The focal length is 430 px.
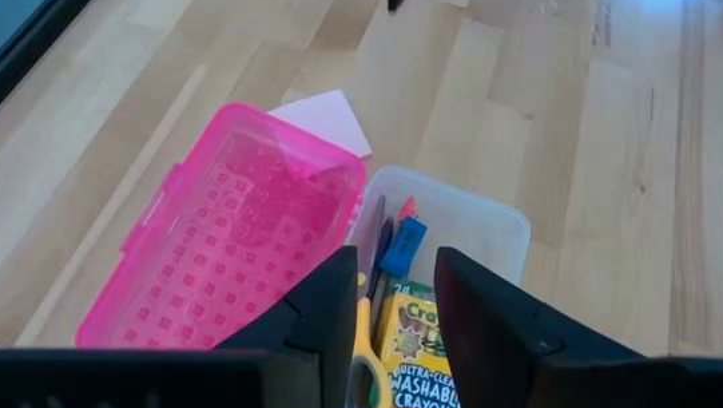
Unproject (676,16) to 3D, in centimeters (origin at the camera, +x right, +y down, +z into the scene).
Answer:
(36.4, -21.6, 49.1)

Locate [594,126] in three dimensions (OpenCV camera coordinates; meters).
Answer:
(0.228, -0.076, 0.421)

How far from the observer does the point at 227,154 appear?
36.6 centimetres

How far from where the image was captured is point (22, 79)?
40.5 centimetres

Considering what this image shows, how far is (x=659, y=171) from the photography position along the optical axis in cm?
40.6

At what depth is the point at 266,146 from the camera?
377 millimetres

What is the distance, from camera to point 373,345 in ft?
0.997

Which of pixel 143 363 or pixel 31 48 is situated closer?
pixel 143 363

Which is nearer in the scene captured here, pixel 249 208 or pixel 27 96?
pixel 249 208

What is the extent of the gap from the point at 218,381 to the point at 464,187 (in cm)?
36.5

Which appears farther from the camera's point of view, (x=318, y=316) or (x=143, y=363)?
(x=318, y=316)

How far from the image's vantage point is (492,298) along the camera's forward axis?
0.077 metres

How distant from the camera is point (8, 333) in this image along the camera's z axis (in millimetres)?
317

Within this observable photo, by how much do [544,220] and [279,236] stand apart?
228 millimetres

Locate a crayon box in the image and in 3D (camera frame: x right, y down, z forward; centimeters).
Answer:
(421,364), at (4.0, 10.6, 28.9)

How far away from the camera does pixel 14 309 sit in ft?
1.063

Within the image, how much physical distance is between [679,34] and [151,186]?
0.578 m

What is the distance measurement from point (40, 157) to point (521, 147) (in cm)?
43.5
